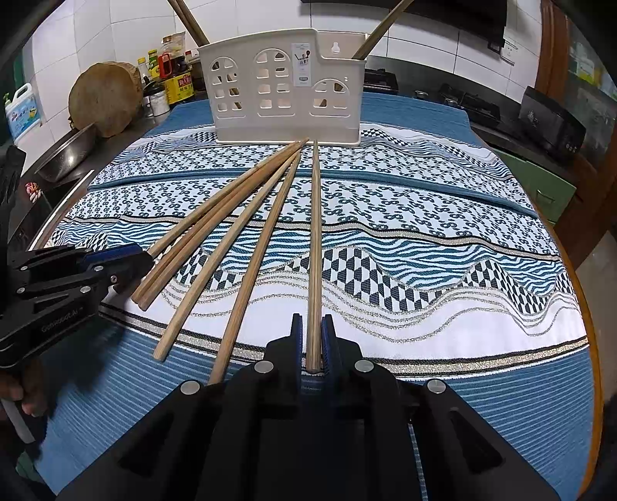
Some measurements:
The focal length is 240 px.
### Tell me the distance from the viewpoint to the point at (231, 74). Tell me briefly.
Around 19.5 cm.

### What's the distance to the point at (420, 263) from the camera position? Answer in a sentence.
Its depth is about 15.1 cm.

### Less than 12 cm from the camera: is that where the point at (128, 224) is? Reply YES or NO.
NO

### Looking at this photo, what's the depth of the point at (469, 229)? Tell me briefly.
16.9 cm or so.

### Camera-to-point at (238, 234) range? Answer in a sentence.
The camera is 17.1 cm from the point at (238, 234).

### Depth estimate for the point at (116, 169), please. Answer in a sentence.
The depth is 27.4 cm.

